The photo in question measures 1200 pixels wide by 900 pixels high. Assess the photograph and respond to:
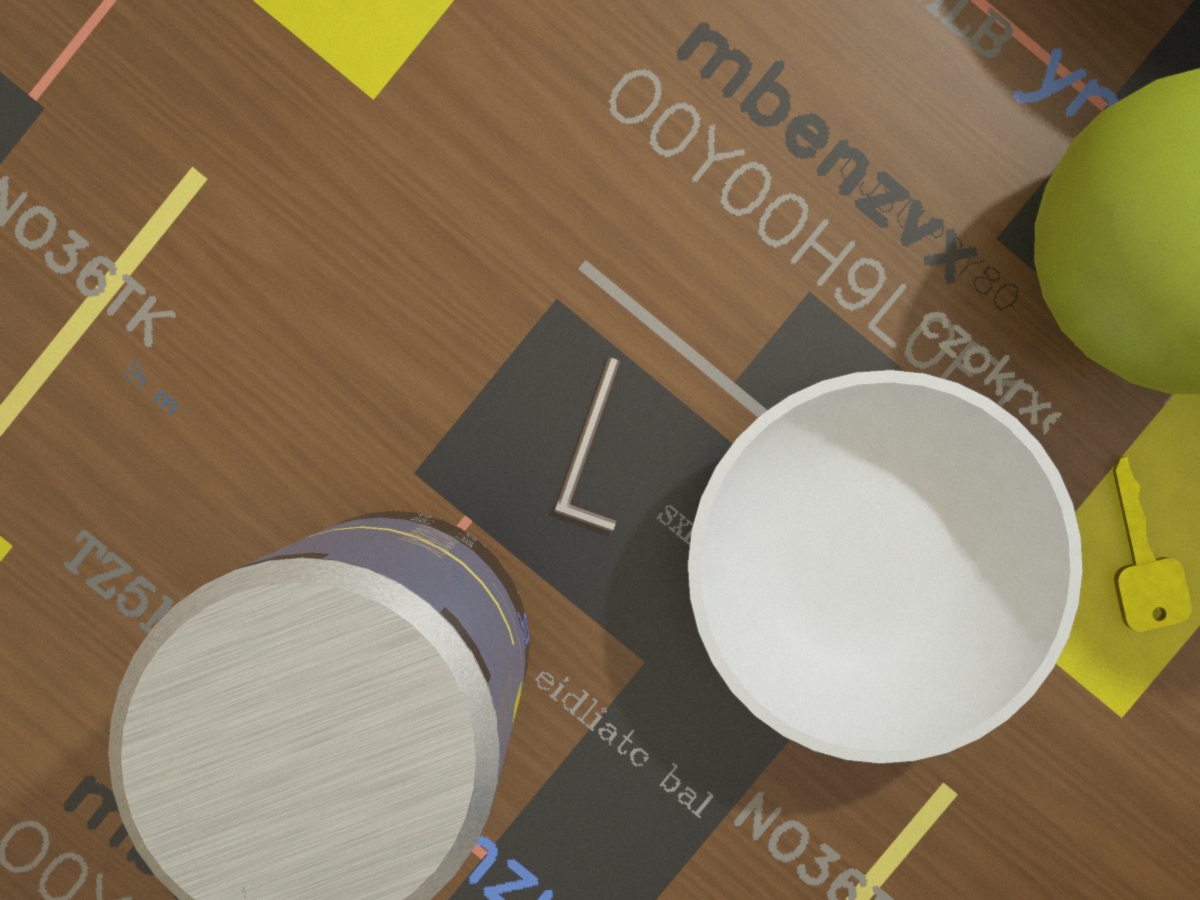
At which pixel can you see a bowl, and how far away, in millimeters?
(885, 566), 324 millimeters

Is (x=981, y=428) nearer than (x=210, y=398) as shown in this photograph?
Yes

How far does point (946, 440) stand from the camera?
1.034 ft

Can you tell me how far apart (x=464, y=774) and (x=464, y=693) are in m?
0.015

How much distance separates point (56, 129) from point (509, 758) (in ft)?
0.704

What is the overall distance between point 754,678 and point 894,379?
86 mm

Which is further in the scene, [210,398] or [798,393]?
[210,398]

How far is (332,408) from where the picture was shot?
0.326m

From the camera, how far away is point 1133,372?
28.5 centimetres

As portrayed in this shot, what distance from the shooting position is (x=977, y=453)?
1.026 ft

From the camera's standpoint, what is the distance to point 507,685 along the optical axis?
0.250 meters

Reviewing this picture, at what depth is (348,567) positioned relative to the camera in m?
0.221

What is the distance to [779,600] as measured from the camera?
1.065ft

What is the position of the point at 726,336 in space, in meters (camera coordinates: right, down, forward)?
(0.035, -0.031, 0.326)

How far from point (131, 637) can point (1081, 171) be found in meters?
0.276

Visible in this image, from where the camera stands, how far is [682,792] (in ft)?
1.085

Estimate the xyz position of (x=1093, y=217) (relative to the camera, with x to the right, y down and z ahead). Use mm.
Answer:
(114, -54, 272)

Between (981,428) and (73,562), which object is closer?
(981,428)

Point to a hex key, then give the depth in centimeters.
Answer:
(583, 452), 32.4 centimeters
